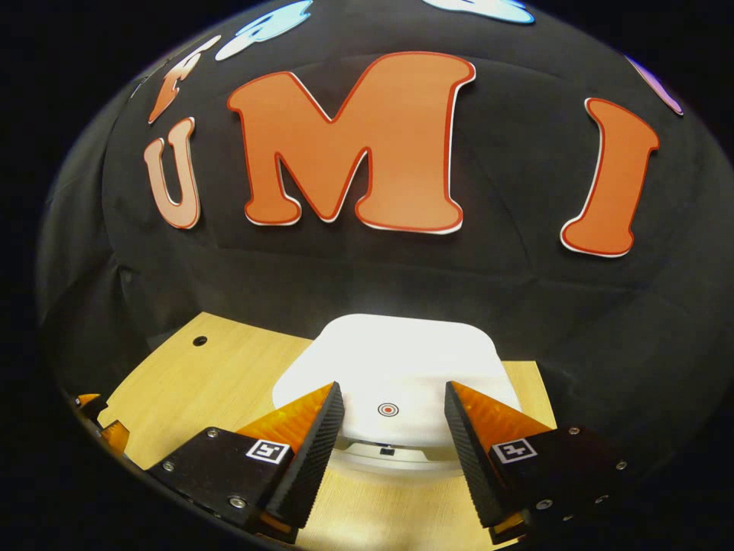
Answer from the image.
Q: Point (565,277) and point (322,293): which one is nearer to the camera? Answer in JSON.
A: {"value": "point (565,277)"}
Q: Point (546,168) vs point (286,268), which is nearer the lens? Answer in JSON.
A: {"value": "point (546,168)"}
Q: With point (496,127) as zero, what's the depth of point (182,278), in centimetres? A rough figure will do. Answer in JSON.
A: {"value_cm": 44}
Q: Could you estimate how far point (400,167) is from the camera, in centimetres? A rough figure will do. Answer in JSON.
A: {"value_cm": 27}
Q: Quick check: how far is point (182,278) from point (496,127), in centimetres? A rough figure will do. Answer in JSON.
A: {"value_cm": 91}
